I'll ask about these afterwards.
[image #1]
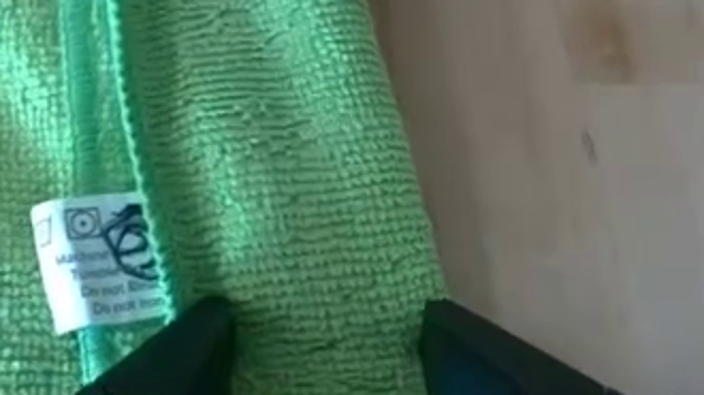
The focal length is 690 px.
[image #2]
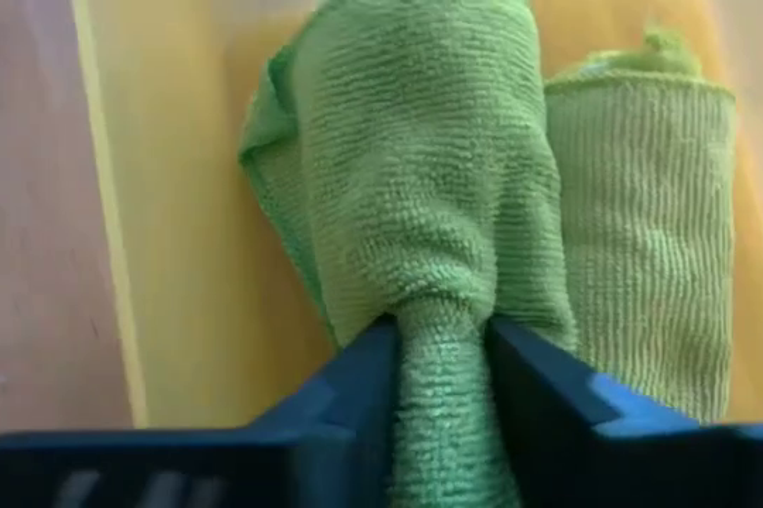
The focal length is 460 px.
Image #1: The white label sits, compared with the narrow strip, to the left in the photo.
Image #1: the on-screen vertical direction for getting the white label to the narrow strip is up
